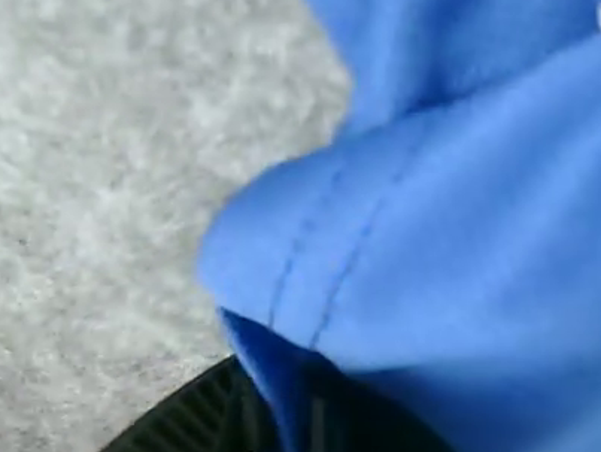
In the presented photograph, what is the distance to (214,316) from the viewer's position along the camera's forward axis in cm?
11.3

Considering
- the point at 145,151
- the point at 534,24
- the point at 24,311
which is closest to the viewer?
the point at 534,24

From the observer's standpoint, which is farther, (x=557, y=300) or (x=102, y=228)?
(x=102, y=228)

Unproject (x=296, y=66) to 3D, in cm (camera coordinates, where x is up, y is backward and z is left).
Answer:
(2.1, -8.8, 0.1)

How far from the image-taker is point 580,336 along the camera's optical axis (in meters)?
0.09

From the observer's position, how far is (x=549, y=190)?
0.08 m

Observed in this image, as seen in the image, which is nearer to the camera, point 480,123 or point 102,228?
point 480,123

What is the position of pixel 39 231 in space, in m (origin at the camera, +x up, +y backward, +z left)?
(-0.001, -0.110, 0.041)

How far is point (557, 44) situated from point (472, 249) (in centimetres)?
2.7

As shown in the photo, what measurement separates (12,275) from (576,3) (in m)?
0.10

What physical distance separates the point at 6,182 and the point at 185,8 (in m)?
0.04

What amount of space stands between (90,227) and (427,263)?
0.05 m

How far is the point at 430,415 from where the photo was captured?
0.10m

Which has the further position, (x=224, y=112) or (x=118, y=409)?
(x=118, y=409)

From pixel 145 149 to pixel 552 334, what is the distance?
2.45 inches

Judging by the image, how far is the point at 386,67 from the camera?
0.265 ft

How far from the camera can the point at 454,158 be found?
3.26 inches

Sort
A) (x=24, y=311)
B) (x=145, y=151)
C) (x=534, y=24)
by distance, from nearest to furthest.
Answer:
(x=534, y=24) < (x=145, y=151) < (x=24, y=311)

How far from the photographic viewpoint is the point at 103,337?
12.0 centimetres

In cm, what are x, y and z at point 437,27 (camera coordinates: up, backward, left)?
(2.3, -7.8, -1.6)

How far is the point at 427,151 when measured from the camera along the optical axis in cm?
8.4

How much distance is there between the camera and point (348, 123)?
8.9 centimetres
